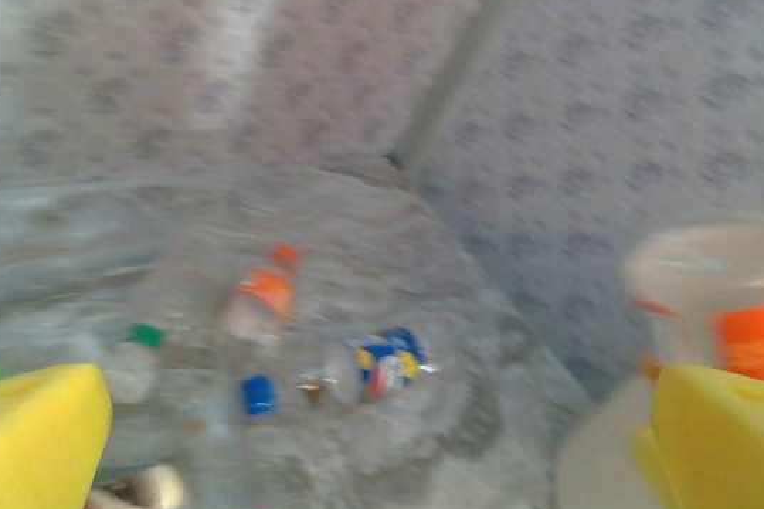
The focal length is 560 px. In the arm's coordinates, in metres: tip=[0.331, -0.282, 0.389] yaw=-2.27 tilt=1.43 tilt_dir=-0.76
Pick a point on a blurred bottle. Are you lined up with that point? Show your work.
Blurred bottle: pixel (740, 322)
Going straight down, the gripper lands: below the picture
Error right in the picture ≈ 0.137 m
Error up in the picture ≈ 0.073 m
Picture right, in the arm's axes = (cos(yaw), sin(yaw)) = (cos(-2.27), sin(-2.27)) = (-0.644, -0.765)
Picture up, in the arm's axes = (-sin(yaw), cos(yaw)) = (0.765, -0.644)
Move = error right · picture right + error up · picture up = 0.137 · (-0.644, -0.765) + 0.073 · (0.765, -0.644) = (-0.032, -0.152) m
New position = tip + move = (0.331, -0.282) + (-0.032, -0.152) = (0.299, -0.434) m
Distance to move = √((-0.032)² + (-0.152)²) = 0.155 m
Lined up (within 0.02 m)? 0.155 ≥ 0.02, so no
